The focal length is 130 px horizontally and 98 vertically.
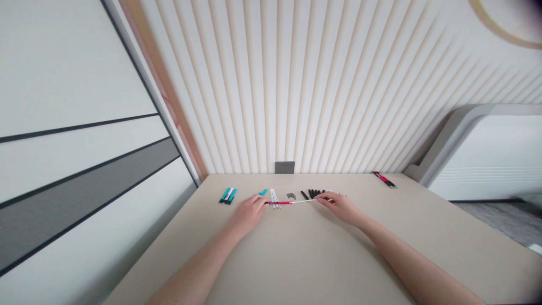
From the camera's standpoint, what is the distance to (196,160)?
0.585 metres

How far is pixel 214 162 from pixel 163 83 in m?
0.391

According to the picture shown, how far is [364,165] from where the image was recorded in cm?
64.3

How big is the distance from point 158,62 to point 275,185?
24.56 inches

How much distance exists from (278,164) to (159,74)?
1.807ft

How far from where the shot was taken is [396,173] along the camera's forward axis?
69.1cm

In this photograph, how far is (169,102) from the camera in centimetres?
42.4

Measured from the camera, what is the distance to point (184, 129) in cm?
49.2

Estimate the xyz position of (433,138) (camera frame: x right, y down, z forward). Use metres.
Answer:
(0.655, -0.067, 0.561)

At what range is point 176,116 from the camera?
45.6 centimetres

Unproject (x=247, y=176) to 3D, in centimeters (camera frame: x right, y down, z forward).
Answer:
(-13.8, 16.0, 62.2)

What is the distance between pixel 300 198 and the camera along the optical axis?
1.565 ft

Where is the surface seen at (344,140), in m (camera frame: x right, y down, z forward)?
(0.274, -0.053, 0.552)

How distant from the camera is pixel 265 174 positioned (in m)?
0.642

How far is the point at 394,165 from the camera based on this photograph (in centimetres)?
65.9
